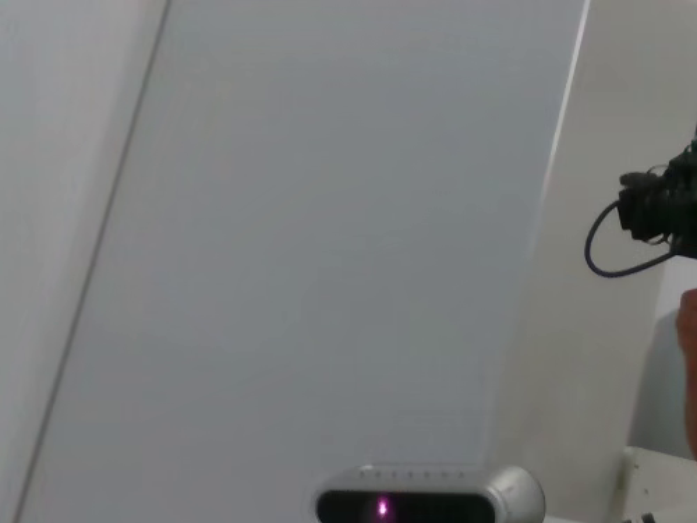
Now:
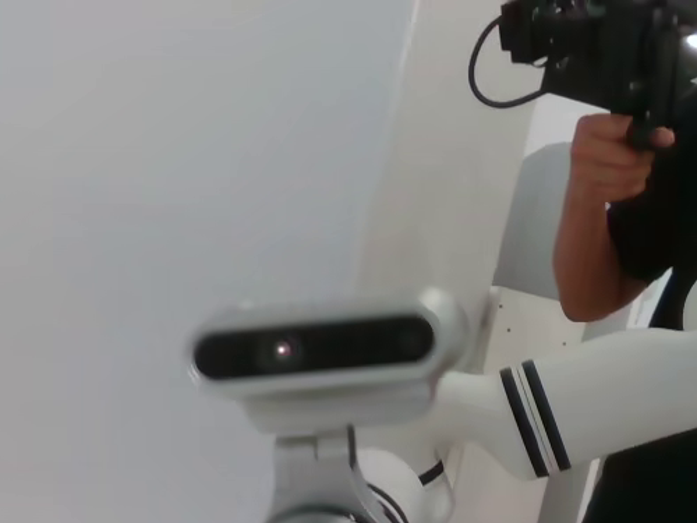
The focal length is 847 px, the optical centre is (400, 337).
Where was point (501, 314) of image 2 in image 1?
[637, 474]
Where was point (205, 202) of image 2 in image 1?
[355, 373]
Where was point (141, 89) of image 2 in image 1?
[304, 280]
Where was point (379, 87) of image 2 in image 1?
[507, 269]
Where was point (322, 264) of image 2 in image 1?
[457, 426]
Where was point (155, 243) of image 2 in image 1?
[311, 409]
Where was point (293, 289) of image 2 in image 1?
[431, 449]
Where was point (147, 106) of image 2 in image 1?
[308, 294]
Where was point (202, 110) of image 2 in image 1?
[354, 295]
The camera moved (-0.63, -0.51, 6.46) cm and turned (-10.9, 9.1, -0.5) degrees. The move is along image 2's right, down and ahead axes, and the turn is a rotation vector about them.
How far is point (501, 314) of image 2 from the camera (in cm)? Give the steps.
In image 1: (637, 474)
Lens distortion: small
With the camera's turn undone = (637, 474) rotated by (10.9, -9.1, 0.5) degrees = (494, 311)
Parallax in x = 494 − 501 = -7 px, too small to triangulate
Estimated depth ≈ 131.7 cm
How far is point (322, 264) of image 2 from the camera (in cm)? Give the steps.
In image 1: (457, 426)
Lens distortion: small
With the camera's turn undone = (457, 426) rotated by (10.9, -9.1, 0.5) degrees = (322, 264)
Parallax in x = 322 − 322 = 0 px, too small to triangulate
Estimated depth ≈ 66.1 cm
